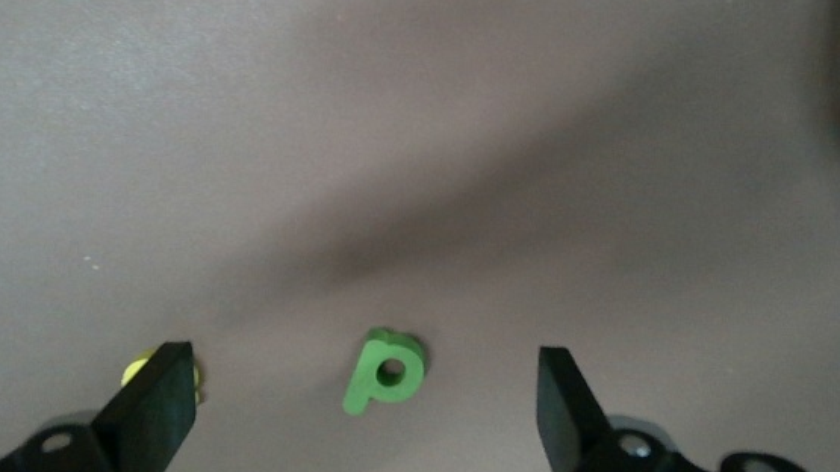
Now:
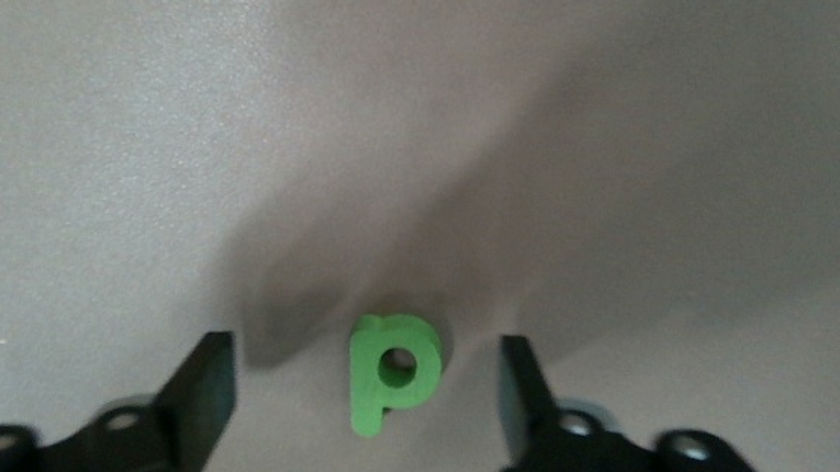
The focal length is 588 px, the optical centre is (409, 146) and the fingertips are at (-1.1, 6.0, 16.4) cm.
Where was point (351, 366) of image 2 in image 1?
[358, 364]
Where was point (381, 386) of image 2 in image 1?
[373, 383]
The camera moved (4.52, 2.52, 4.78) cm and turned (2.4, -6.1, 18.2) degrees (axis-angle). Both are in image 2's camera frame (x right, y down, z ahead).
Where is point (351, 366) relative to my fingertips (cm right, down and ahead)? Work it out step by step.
Match in image 1: (358, 364)
Lens distortion: small
With the camera's turn undone = (358, 364) rotated by (-2.4, 6.1, -18.2) degrees = (495, 388)
Disparity in x = 495 − 351 = 144 px
Pixels from centre = 495 − 409 = 86 px
Depth = (focal length × move right − pixels from centre × move ahead) ÷ disparity = (588 × 4.52 − 86 × 4.78) ÷ 144 = (2657.76 − 411.08) ÷ 144 = 2246.68 ÷ 144 = 15.6 cm
Right of the camera = (x − centre x) × depth ÷ focal length = (351 − 409) × 15.6 ÷ 588 = -1.5 cm
Down from the camera = (y − centre y) × depth ÷ focal length = (366 − 146) × 15.6 ÷ 588 = 5.8 cm
Offset = (right, down, depth) − fingertips = (-1.5, 5.8, 15.6) − (-1.1, 6.0, 16.4) = (-0.4, -0.2, -0.8) cm
Between the fingers? yes
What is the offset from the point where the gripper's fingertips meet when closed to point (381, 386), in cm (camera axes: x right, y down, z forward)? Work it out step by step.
Match in image 1: (373, 383)
Lens distortion: small
With the camera's turn undone = (373, 383) rotated by (-2.4, 6.1, -18.2) degrees = (516, 403)
Disparity in x = 516 − 381 = 135 px
Pixels from centre = 516 − 409 = 107 px
Depth = (focal length × move right − pixels from centre × move ahead) ÷ disparity = (588 × 4.52 − 107 × 4.78) ÷ 135 = (2657.76 − 511.46) ÷ 135 = 2146.3 ÷ 135 = 15.9 cm
Right of the camera = (x − centre x) × depth ÷ focal length = (381 − 409) × 15.9 ÷ 588 = -0.8 cm
Down from the camera = (y − centre y) × depth ÷ focal length = (386 − 146) × 15.9 ÷ 588 = 6.5 cm
Offset = (right, down, depth) − fingertips = (-0.8, 6.5, 15.9) − (-1.1, 6.0, 16.4) = (0.3, 0.5, -0.5) cm
Between the fingers? yes
